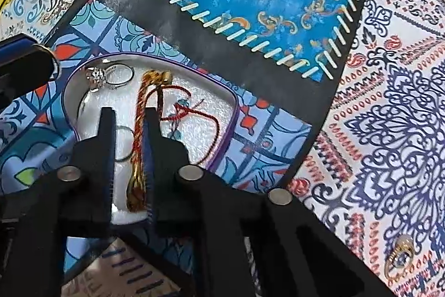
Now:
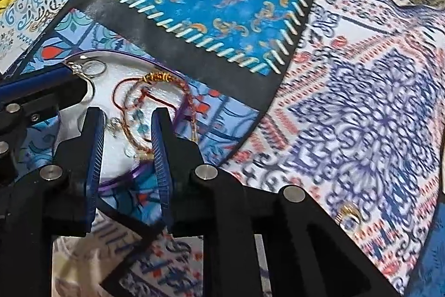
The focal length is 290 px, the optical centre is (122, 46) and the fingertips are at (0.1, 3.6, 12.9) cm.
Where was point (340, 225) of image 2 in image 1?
[395, 261]
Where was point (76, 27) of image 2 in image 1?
[95, 22]
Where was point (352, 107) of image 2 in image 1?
[416, 126]
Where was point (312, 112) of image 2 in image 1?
[373, 131]
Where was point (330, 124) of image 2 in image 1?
[396, 148]
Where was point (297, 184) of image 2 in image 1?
[360, 222]
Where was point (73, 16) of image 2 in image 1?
[91, 8]
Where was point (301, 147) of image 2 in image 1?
[366, 177]
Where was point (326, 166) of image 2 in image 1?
[389, 199]
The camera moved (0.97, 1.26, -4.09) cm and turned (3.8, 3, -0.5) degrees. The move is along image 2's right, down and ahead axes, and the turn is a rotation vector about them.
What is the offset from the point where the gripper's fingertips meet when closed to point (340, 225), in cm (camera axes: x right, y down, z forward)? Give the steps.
Match in image 1: (395, 261)
Lens distortion: too large to triangulate
Depth ≈ 9.9 cm
Right of the camera ≈ 11.7 cm
Down from the camera ≈ 9.6 cm
Offset = (right, down, depth) - fingertips = (11.7, 9.6, 9.9) - (0.1, 3.6, 12.9) = (11.6, 6.0, -3.0) cm
Between the fingers? no
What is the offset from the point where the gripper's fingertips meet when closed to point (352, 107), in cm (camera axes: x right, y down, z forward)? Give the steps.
Match in image 1: (416, 126)
Lens distortion: too large to triangulate
Depth ≈ 13.3 cm
Right of the camera ≈ 14.1 cm
Down from the camera ≈ 3.7 cm
Offset = (right, down, depth) - fingertips = (14.1, 3.7, 13.3) - (0.1, 3.6, 12.9) = (14.0, 0.1, 0.4) cm
Between the fingers? no
